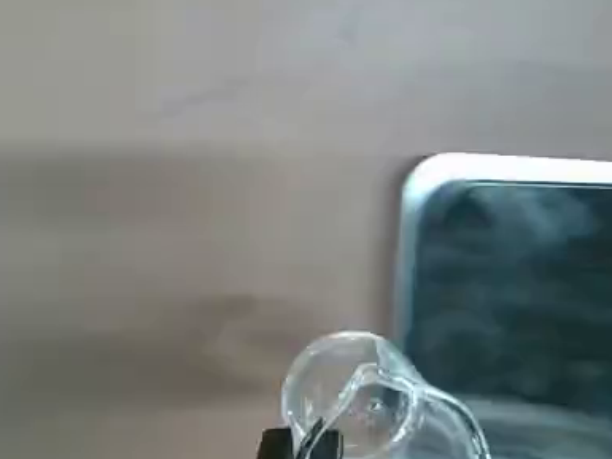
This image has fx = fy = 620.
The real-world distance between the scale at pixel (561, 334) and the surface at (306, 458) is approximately 168 mm.
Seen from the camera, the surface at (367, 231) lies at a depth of 269 mm.
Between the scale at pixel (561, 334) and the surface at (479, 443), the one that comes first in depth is the surface at (479, 443).
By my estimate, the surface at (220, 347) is 274 mm from the camera.
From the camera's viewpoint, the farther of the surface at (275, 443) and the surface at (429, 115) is the surface at (429, 115).
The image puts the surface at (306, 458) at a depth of 135 mm.
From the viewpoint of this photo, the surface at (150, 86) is 251 mm away.
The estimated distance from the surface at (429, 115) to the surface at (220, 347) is 136 mm.
